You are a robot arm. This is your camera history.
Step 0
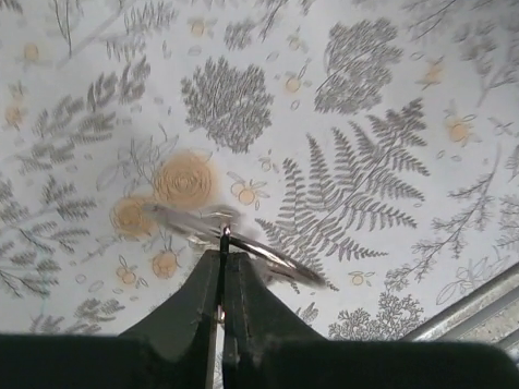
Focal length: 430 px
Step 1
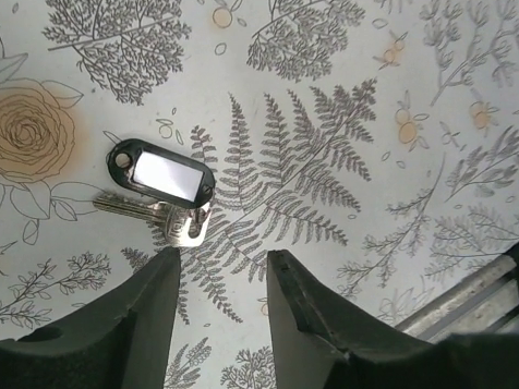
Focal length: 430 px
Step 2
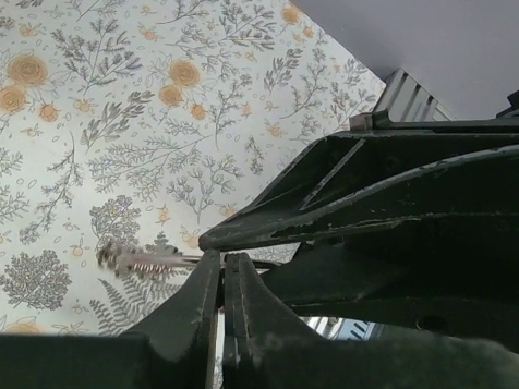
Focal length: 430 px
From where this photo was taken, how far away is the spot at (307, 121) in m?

0.60

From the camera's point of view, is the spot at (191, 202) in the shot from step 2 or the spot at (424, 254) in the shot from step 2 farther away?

spot at (191, 202) in the shot from step 2

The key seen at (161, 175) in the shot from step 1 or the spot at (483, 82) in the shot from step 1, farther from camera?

spot at (483, 82) in the shot from step 1

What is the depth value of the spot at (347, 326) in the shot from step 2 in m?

0.51

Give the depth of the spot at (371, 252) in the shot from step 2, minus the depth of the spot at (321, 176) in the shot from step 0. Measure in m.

-0.12

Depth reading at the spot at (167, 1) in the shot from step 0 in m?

0.27

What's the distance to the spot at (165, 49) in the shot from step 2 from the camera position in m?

0.54

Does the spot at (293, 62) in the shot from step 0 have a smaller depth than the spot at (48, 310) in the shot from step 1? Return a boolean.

False

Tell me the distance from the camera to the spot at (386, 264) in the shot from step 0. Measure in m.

0.31

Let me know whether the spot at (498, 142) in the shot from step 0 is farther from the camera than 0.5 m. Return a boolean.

False

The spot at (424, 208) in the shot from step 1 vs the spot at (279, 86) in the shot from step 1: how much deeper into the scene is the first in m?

0.05

